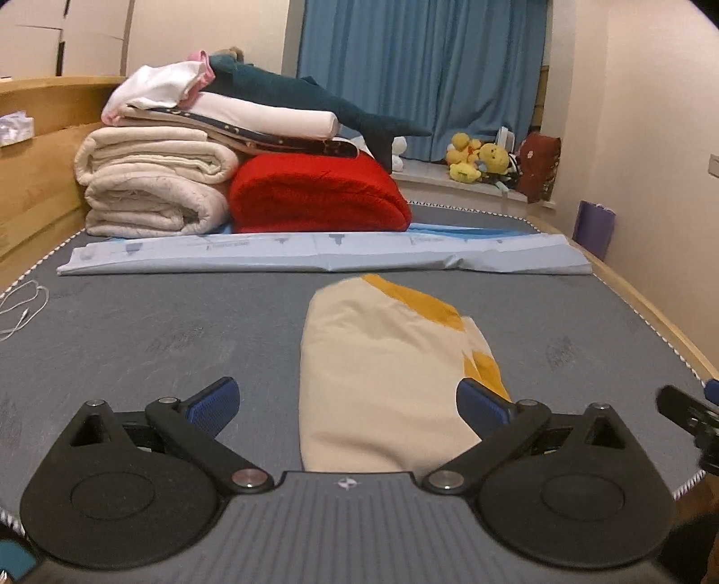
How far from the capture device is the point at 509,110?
1.95 metres

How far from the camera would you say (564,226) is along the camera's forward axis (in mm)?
1575

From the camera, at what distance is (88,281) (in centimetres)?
73.1

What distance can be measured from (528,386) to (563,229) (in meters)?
1.41

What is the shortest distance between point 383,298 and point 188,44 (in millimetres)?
1512

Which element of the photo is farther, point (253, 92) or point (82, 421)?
point (253, 92)

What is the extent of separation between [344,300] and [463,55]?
2212mm

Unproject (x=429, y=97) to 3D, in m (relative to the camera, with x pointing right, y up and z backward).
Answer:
(0.529, 1.363, -1.907)

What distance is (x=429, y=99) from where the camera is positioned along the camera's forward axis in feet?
6.28

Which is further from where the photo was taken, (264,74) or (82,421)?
(264,74)

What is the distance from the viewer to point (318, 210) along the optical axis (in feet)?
3.37

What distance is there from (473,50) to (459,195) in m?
1.25

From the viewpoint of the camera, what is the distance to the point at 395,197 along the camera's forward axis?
1.05 meters

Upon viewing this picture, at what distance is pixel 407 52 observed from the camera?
174.3cm

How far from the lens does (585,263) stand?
3.623 ft

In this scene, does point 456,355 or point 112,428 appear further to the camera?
point 456,355

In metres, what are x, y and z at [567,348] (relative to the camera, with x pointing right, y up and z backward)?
(0.537, -0.118, -0.698)

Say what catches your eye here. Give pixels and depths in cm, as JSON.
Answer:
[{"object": "cream-and-orange garment", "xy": [382, 373], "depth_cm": 47.3}, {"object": "mattress", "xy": [157, 333], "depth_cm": 61.1}]
